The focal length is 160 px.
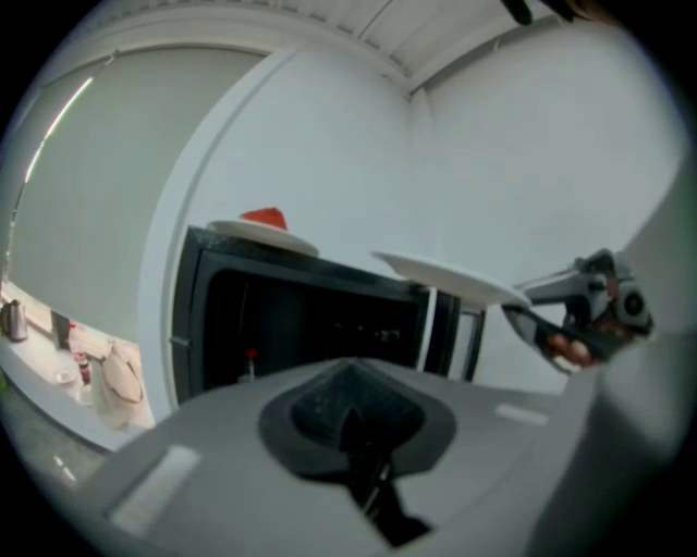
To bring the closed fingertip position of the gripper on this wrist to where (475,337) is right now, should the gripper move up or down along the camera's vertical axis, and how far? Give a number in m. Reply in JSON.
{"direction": "down", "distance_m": 0.152}

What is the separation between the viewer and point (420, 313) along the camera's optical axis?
0.293 metres

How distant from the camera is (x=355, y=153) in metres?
0.650

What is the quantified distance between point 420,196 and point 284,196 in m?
0.692

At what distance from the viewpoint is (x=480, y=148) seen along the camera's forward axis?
54.0cm

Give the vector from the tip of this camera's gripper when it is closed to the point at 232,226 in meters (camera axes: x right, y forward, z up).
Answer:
(-0.120, 0.023, 0.103)

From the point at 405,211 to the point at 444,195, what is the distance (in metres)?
0.212

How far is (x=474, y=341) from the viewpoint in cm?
47.0

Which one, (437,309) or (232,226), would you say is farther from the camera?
(437,309)

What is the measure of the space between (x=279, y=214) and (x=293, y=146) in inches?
20.72

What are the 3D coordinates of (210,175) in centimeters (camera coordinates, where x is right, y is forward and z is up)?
(-45.6, 38.4, 33.8)

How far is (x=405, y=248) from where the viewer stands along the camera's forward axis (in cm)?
76.6

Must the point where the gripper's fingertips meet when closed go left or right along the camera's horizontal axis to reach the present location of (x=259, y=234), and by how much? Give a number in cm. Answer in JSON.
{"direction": "left", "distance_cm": 9.7}

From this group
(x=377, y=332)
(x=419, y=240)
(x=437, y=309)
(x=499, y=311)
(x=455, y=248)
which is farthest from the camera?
(x=419, y=240)

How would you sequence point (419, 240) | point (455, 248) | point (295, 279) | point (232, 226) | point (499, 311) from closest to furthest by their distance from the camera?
point (232, 226) < point (295, 279) < point (499, 311) < point (455, 248) < point (419, 240)

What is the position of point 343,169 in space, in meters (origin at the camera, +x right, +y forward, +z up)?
(-0.030, 0.617, 0.465)

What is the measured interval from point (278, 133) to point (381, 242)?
0.622m

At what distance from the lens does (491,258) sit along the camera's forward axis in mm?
501

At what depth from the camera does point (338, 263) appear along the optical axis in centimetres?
20.1

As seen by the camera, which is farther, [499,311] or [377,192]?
[377,192]

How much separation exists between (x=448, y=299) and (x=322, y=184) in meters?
0.577

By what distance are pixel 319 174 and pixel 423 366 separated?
0.693 metres

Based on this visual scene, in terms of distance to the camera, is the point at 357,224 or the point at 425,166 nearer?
the point at 357,224

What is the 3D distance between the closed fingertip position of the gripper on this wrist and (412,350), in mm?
224

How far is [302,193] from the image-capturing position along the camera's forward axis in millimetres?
535

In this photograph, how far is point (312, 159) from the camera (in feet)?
1.809

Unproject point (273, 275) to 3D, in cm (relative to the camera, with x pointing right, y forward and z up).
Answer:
(-7.9, 16.0, 0.3)
